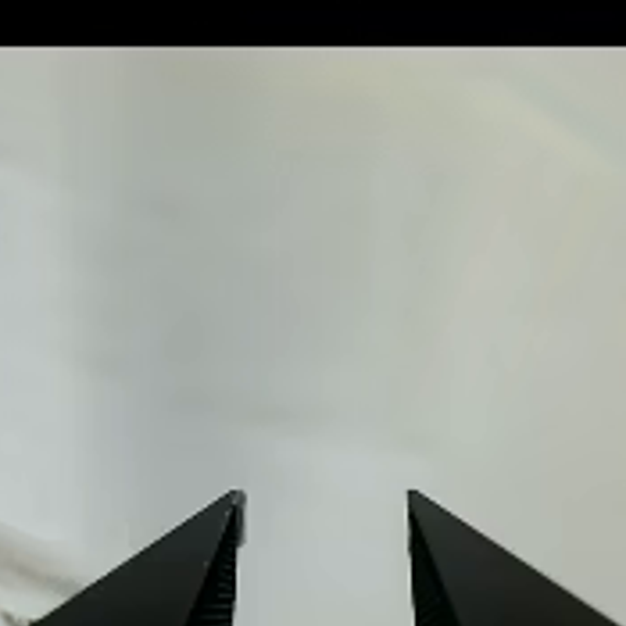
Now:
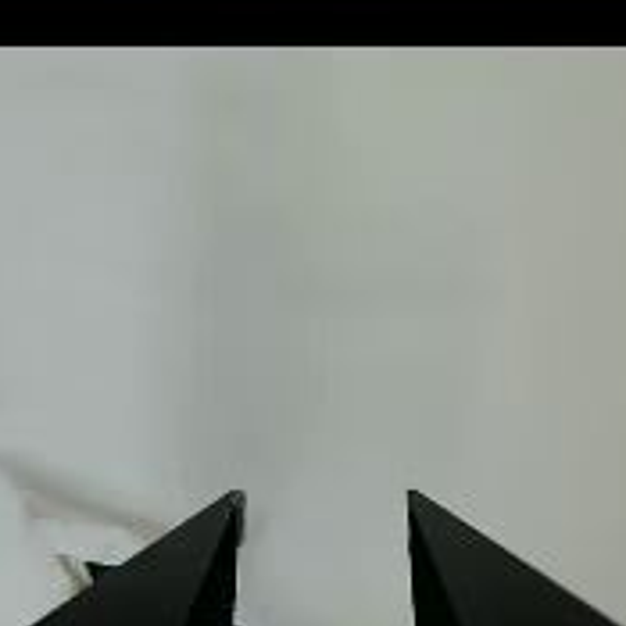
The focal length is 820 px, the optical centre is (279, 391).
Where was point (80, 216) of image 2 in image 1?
[21, 294]
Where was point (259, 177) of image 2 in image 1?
[206, 289]
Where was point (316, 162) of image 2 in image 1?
[264, 285]
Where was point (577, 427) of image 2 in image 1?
hidden
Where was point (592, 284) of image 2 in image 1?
[528, 450]
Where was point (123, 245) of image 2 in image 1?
[67, 330]
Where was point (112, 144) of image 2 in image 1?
[54, 228]
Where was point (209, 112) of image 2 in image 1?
[154, 214]
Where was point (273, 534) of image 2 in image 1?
hidden
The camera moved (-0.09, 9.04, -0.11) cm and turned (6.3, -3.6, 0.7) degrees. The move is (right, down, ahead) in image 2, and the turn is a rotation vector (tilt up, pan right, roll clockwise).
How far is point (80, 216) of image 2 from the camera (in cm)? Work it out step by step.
Match in image 1: (21, 294)
Lens distortion: small
With the camera's turn undone = (21, 294) rotated by (-6.3, 3.6, -0.7) degrees = (78, 388)
Disparity in y = 388 - 216 = 172 px
Pixels from centre = 388 - 391 = -3 px
Depth = (focal length × move down - pixels from centre × move ahead) / disparity = (820 × 9.04 - (-3) × (-0.11)) / 172 = (7412.8 - 0.33) / 172 = 7412.47 / 172 = 43.1 cm
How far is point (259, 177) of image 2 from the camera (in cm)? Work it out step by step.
Match in image 1: (206, 289)
Lens distortion: small
With the camera's turn undone = (206, 289) rotated by (-6.3, 3.6, -0.7) degrees = (257, 380)
Disparity in y = 380 - 177 = 203 px
Pixels from centre = 380 - 391 = -11 px
Depth = (focal length × move down - pixels from centre × move ahead) / disparity = (820 × 9.04 - (-11) × (-0.11)) / 203 = (7412.8 - 1.21) / 203 = 7411.59 / 203 = 36.5 cm
